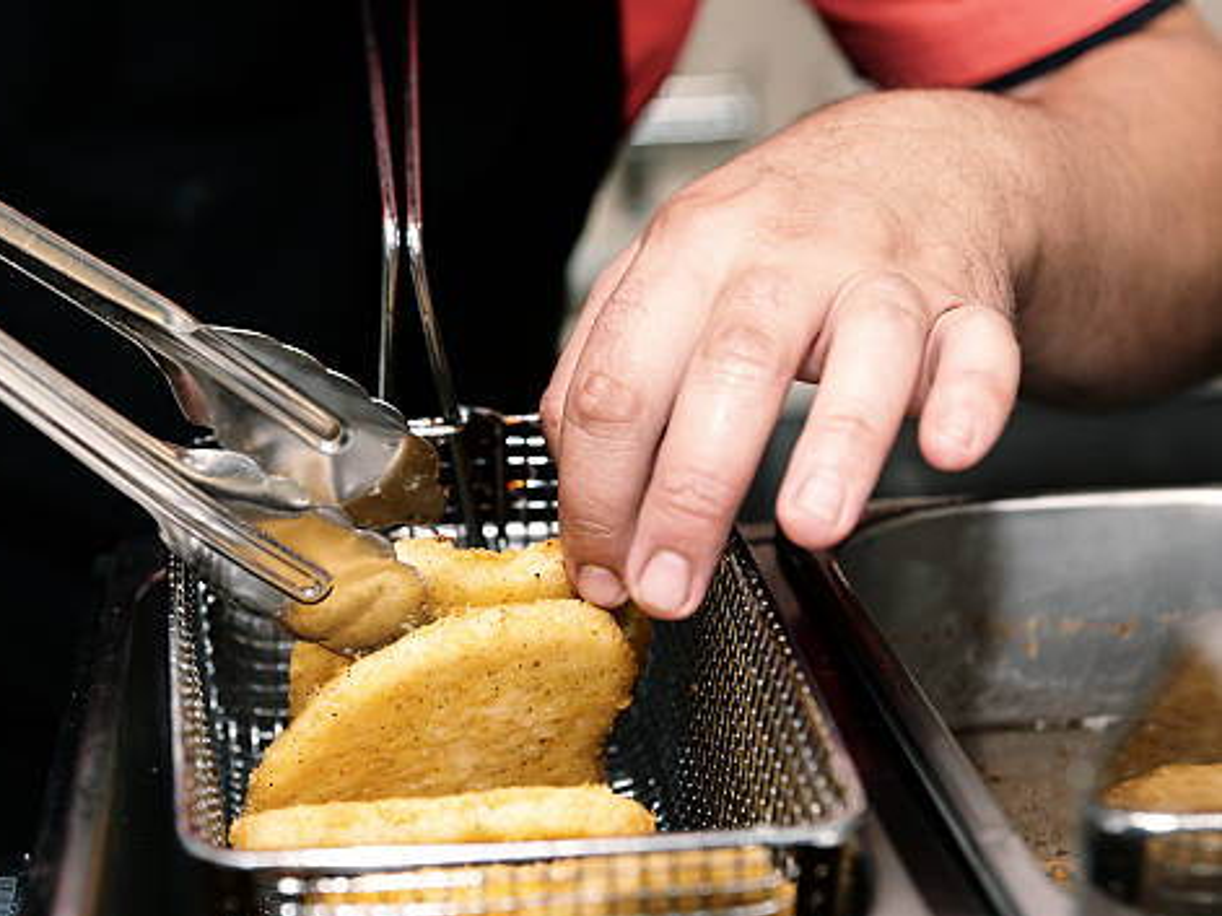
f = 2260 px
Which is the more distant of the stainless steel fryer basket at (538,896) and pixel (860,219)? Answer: pixel (860,219)
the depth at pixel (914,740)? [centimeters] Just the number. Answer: 63.1
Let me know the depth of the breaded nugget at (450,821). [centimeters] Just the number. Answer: 58.0
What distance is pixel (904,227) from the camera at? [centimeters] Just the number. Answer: 68.2
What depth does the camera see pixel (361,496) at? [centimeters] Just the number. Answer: 69.0
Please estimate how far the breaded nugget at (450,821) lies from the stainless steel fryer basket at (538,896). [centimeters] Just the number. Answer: 4.8
